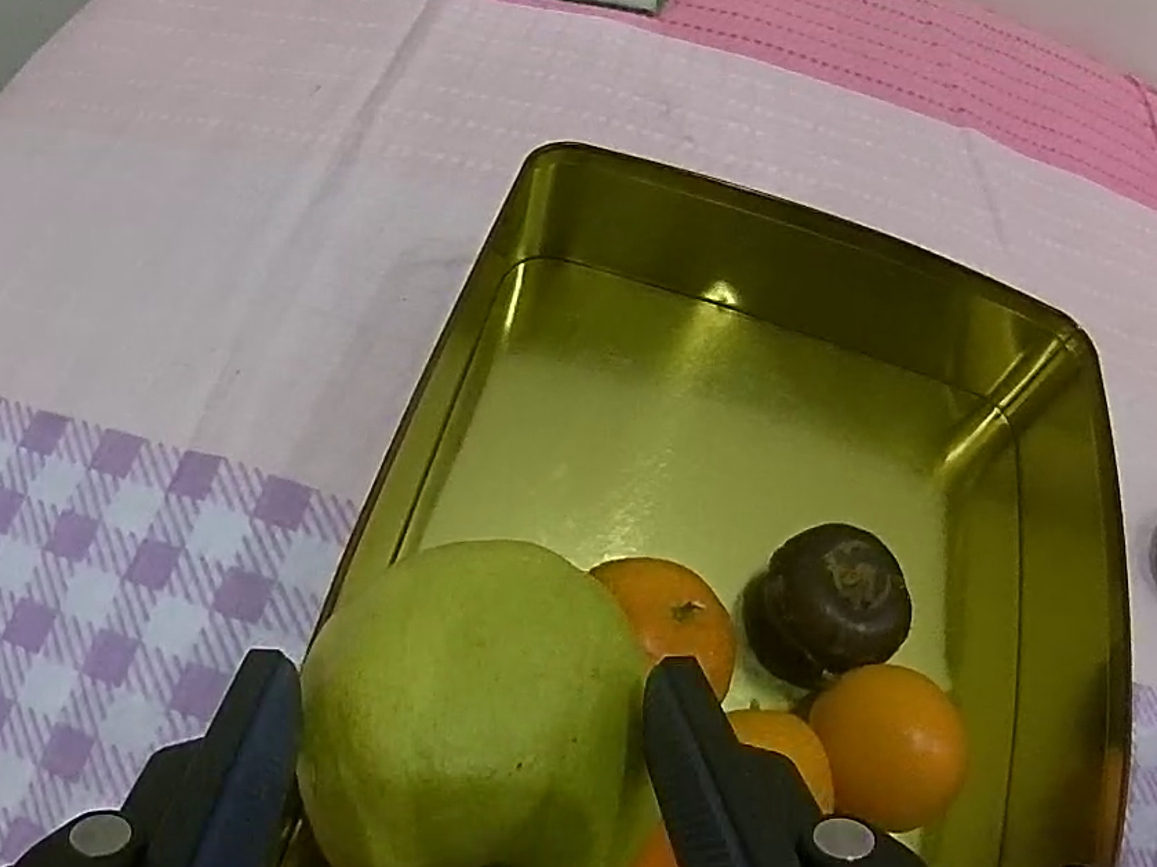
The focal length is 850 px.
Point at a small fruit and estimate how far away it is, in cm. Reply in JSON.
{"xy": [675, 611], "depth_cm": 17.0}
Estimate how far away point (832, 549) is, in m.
0.191
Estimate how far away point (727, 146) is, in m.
0.294
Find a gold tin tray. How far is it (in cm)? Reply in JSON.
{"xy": [668, 361], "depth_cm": 24.1}
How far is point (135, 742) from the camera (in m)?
0.182
